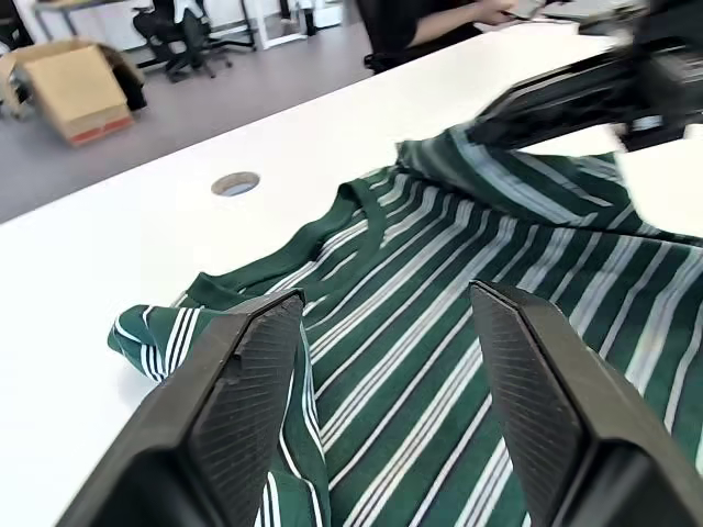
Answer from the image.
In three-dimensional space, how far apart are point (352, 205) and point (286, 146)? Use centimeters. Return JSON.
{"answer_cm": 19.0}
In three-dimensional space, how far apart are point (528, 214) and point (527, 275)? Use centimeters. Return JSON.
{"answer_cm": 4.5}
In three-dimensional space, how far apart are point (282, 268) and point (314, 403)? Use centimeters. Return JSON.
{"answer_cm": 12.1}
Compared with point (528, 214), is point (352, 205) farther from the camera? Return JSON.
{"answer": true}
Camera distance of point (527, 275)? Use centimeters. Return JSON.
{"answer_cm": 24.9}
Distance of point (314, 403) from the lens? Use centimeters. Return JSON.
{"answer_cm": 19.7}
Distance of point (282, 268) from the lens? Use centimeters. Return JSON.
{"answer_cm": 27.7}
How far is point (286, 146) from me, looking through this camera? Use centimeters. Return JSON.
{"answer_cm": 44.9}
